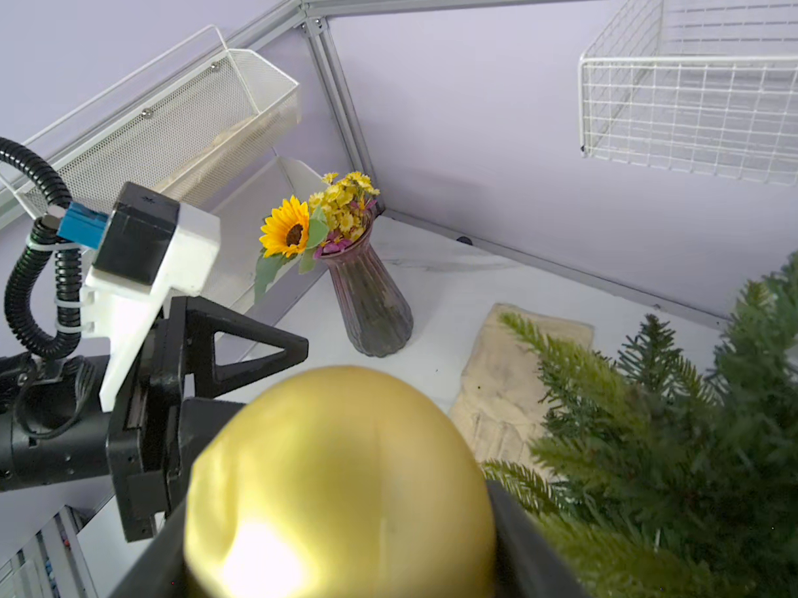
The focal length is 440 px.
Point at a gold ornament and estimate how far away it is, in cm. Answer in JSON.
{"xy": [338, 531], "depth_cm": 6.9}
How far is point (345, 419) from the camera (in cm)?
7.7
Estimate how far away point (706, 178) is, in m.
0.48
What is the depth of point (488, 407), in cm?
55.7
